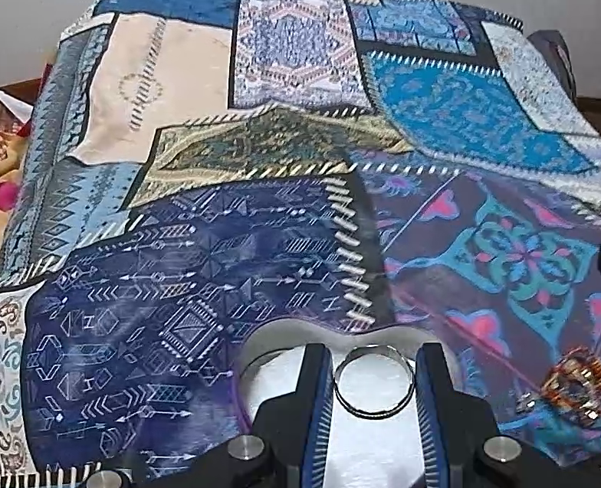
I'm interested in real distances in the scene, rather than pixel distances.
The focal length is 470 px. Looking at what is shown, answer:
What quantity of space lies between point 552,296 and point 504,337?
0.045m

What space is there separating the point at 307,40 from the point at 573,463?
591 millimetres

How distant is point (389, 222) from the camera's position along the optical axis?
0.285m

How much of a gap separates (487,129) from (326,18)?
0.297 metres

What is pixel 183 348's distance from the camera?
0.224 m

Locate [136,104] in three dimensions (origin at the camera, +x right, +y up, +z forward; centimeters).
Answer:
(-18.6, 15.2, 48.8)

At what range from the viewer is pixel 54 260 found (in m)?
0.294

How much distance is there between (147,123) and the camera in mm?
473

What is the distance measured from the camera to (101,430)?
202 millimetres

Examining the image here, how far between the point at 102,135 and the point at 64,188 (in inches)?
3.90

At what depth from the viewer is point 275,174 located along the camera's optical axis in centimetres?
32.0

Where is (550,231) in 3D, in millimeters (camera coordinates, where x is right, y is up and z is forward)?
(175, 9, 299)

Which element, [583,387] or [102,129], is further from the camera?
[102,129]

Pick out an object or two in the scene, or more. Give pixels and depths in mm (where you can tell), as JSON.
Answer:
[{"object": "patterned bedspread", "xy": [297, 175], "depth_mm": 315}, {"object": "silver ring", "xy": [372, 381]}, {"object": "heart-shaped box", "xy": [291, 360]}]

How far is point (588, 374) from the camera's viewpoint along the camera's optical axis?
0.232m

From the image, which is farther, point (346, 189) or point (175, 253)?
point (346, 189)

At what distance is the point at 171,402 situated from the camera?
0.206 metres
